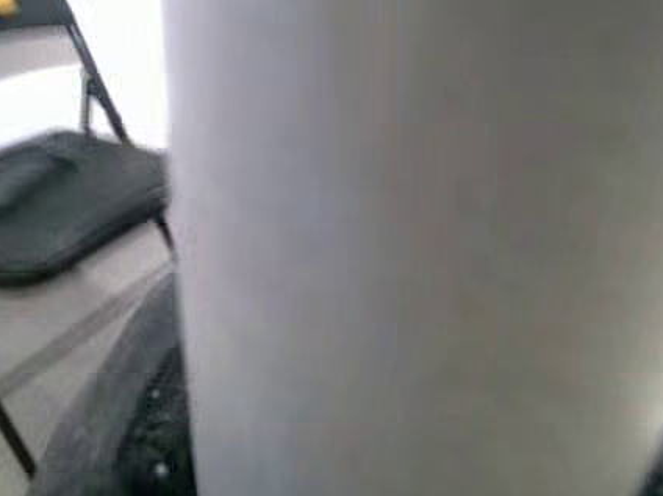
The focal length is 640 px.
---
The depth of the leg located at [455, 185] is 5 centimeters.
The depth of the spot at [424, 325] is 6 centimeters.
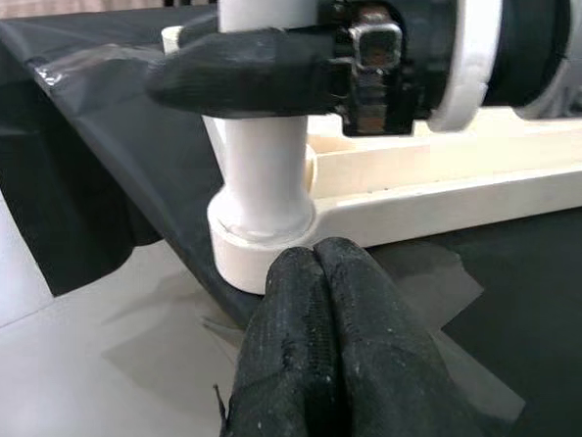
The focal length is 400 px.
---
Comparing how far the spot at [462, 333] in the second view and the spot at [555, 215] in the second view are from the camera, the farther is the spot at [555, 215] in the second view.
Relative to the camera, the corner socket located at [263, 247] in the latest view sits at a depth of 20 centimeters.
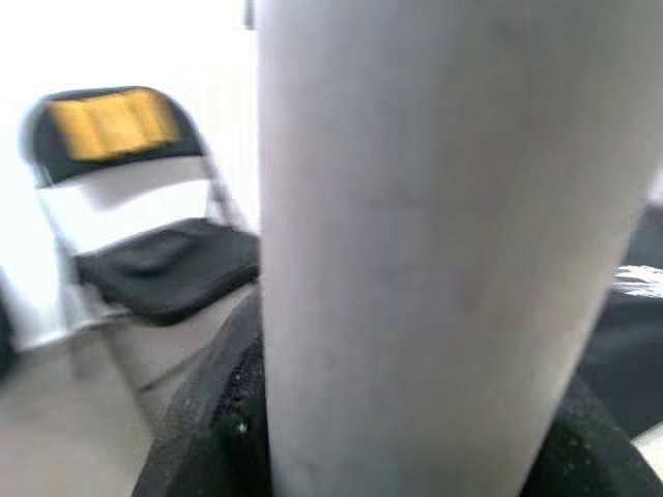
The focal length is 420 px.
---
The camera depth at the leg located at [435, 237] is 5 centimeters.
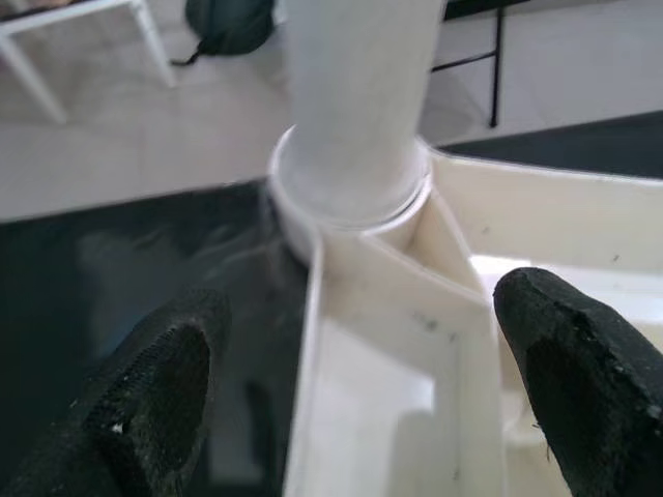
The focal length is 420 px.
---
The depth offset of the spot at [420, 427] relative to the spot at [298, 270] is -3 centimeters.
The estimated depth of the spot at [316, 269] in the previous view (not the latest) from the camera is 6 centimeters.
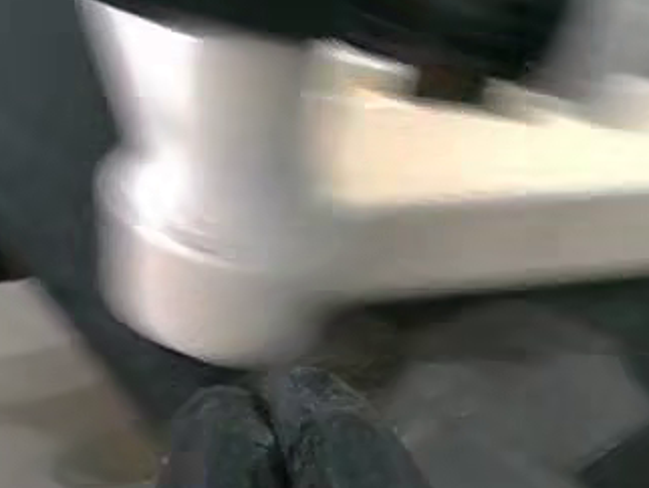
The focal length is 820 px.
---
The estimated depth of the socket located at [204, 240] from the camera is 21 centimeters.
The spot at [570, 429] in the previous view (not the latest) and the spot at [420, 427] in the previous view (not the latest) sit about 8 centimeters from each other.
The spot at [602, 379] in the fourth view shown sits 6 centimeters from the camera.
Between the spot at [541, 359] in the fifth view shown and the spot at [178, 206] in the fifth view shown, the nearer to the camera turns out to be the spot at [178, 206] in the fifth view shown.
